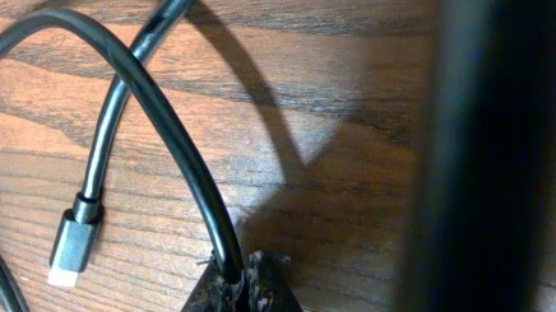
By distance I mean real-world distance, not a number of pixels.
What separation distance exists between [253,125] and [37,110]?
71 millimetres

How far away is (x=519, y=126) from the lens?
0.067 meters

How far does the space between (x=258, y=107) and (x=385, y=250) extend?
0.037 metres

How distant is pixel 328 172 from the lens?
8.2 centimetres

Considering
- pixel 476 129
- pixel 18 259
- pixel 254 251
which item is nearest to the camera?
pixel 476 129

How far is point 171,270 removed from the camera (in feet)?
0.361

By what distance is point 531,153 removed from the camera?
0.067 m

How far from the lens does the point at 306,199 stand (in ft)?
0.282

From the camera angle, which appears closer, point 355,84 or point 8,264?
point 355,84

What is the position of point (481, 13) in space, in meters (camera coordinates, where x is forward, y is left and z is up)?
(0.064, -0.030, 0.021)

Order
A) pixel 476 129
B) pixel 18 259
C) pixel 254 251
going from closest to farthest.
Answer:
pixel 476 129 < pixel 254 251 < pixel 18 259

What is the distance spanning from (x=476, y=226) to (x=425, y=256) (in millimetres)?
11

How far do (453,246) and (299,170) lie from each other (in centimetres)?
3.1

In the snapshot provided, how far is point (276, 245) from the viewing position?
92 mm

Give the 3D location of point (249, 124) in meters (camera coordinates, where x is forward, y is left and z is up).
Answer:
(0.086, 0.006, 0.007)

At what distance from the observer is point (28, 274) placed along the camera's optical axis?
0.471 ft

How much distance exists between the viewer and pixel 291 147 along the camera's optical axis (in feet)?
0.274

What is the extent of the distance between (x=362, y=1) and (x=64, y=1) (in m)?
0.073

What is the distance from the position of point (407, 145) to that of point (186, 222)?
2.21 inches

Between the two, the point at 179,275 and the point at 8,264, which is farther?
the point at 8,264

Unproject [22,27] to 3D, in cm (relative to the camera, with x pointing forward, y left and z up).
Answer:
(9.8, 6.5, 3.3)

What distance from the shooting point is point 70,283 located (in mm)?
124
